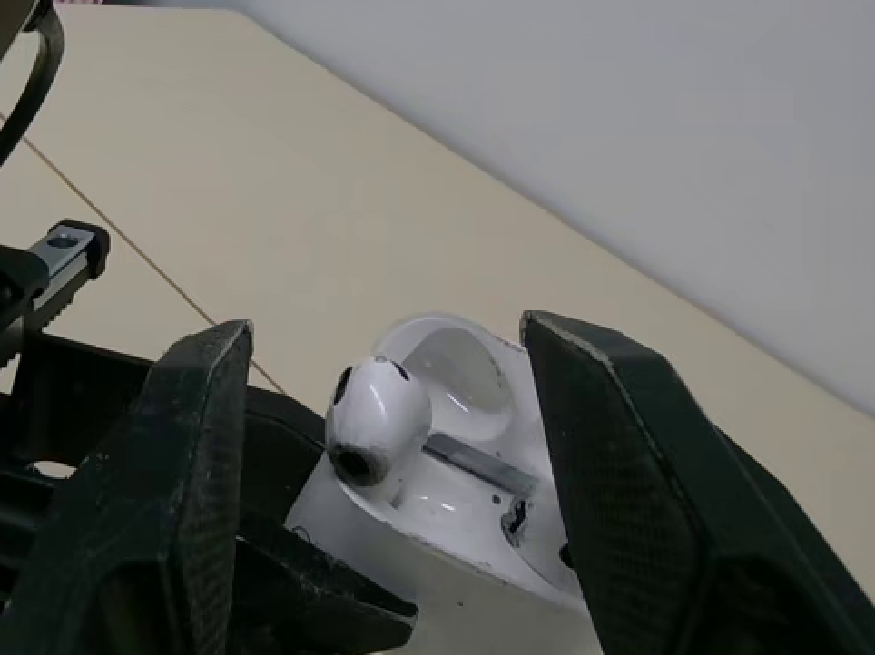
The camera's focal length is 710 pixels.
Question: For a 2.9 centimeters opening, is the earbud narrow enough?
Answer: Yes

